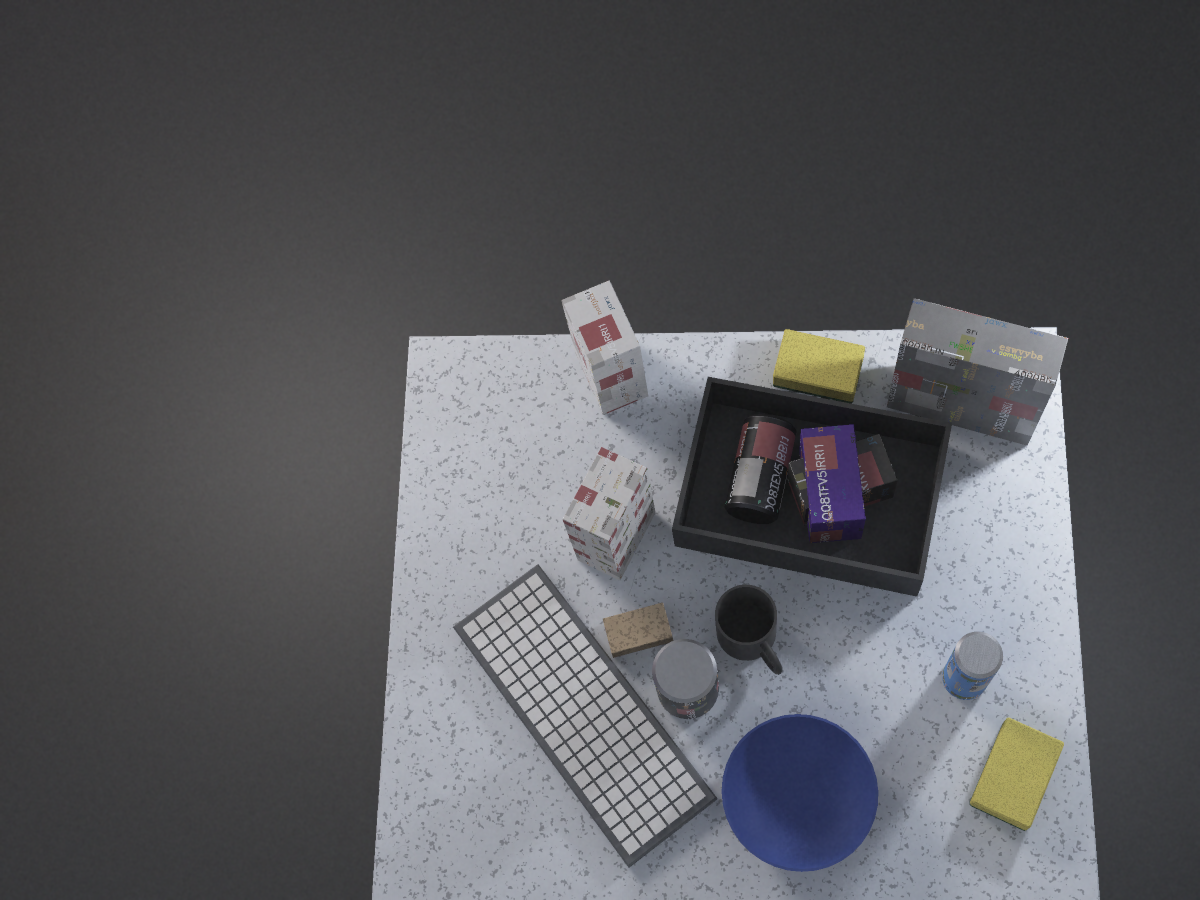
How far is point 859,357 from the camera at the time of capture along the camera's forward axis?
203.9cm

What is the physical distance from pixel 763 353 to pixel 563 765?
581 millimetres

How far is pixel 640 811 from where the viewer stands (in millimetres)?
1896

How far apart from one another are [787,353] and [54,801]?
5.210ft

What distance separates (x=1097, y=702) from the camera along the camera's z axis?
2.724m

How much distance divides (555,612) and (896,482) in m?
0.440

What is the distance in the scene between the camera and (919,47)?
3170 millimetres

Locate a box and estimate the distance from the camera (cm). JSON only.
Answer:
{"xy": [832, 483], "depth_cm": 193.5}

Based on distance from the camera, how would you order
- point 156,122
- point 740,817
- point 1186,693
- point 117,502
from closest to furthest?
point 740,817
point 1186,693
point 117,502
point 156,122

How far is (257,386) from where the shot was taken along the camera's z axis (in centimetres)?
305.3

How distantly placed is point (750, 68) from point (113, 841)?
185.1cm

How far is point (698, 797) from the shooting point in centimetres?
189.5

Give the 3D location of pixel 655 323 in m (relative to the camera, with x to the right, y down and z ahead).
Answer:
(0.103, -0.234, 3.024)

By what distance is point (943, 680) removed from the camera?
1.921 meters

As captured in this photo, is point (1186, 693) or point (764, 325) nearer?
point (1186, 693)

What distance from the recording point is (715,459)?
2.046 m

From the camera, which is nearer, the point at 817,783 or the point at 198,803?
the point at 817,783

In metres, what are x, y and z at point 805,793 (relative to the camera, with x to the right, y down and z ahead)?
(0.239, 0.400, 1.899)
